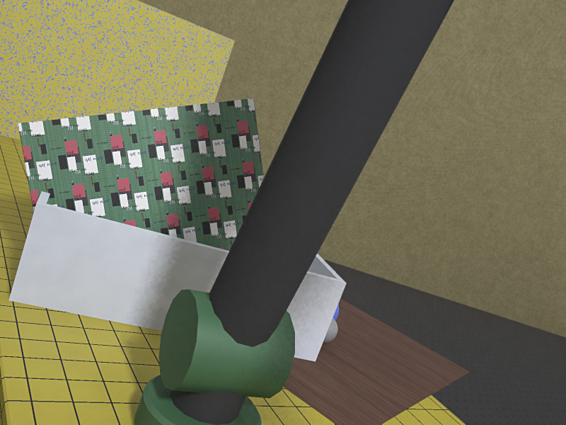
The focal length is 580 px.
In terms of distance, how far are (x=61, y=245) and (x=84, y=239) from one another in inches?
1.01

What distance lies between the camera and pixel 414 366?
3.036 ft

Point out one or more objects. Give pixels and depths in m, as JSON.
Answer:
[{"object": "box", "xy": [152, 167], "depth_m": 0.732}]

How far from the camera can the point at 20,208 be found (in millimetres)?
989

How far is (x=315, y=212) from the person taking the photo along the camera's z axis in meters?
0.45

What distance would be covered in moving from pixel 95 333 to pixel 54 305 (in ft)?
0.21

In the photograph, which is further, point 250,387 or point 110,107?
point 110,107

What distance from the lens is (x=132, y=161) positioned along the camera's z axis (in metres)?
0.72

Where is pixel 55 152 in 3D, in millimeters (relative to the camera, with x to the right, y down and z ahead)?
(-273, -72, 701)

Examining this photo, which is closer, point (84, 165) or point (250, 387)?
point (250, 387)

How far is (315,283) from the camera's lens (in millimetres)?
775

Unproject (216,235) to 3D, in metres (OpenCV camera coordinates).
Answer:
(-0.087, 0.030, 0.760)

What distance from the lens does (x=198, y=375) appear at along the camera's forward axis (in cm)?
48.0

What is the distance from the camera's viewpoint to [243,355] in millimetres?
494

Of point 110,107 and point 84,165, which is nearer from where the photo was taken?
point 84,165

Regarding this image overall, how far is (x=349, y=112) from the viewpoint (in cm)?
41.4

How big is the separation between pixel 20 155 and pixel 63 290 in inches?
30.34

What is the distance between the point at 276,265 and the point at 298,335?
351mm
